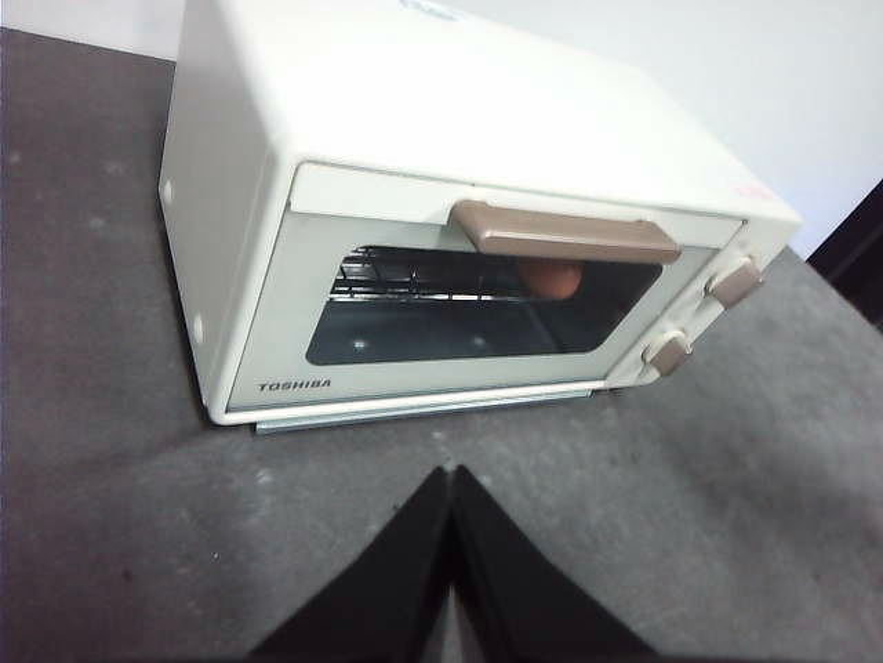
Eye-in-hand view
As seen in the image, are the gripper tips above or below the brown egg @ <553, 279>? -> The gripper tips appear below the brown egg @ <553, 279> in the image.
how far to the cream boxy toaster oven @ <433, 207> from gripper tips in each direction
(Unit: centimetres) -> Roughly 0.9 centimetres to the left, 2.5 centimetres up and 17.5 centimetres forward.
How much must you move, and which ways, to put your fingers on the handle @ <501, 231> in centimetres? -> Approximately 2.1 centimetres to the right, 1.6 centimetres up and 16.9 centimetres forward.
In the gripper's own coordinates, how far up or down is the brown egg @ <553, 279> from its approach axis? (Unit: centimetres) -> The up/down offset of the brown egg @ <553, 279> from the tool axis, in gripper coordinates, is 3.1 centimetres down.
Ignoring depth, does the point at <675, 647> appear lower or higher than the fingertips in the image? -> In the image, the point at <675, 647> appears lower than the fingertips.
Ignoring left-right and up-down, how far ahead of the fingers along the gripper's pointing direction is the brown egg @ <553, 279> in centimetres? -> About 25.7 centimetres along the axis.
